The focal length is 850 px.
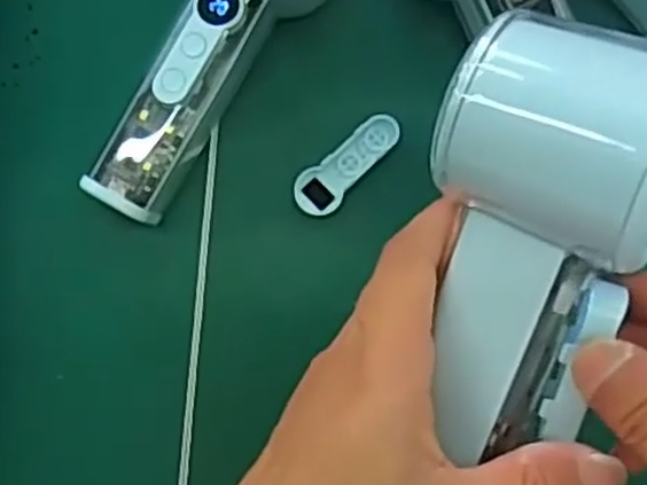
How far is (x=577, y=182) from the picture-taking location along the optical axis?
216 millimetres

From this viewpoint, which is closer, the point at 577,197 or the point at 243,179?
the point at 577,197

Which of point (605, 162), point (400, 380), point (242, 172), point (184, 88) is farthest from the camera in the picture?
point (242, 172)

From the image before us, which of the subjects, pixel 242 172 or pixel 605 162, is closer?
pixel 605 162

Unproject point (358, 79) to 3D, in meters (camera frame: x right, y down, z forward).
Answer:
(0.014, -0.067, 0.352)

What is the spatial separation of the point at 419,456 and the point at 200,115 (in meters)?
0.152

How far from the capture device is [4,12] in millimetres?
351

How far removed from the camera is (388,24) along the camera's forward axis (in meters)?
0.356

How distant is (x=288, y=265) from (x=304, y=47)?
0.091 meters

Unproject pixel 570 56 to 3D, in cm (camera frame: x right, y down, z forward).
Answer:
(6.3, -4.8, 22.3)

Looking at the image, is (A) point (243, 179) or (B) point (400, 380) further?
(A) point (243, 179)

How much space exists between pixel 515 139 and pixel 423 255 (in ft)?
0.155

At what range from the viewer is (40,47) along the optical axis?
1.158 ft

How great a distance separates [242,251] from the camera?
346mm

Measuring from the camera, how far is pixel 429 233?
25.4cm

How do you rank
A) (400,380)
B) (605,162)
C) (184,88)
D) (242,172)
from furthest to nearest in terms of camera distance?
(242,172) > (184,88) > (400,380) > (605,162)

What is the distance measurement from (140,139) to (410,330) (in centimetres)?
13.2

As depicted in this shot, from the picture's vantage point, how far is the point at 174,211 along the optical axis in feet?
1.127

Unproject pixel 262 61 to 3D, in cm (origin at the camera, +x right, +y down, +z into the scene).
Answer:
(-2.5, -7.5, 34.7)

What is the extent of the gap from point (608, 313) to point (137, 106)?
17.9 centimetres

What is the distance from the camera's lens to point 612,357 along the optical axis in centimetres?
23.3

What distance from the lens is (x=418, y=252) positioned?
25.1cm

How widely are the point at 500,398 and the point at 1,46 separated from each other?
0.248 m
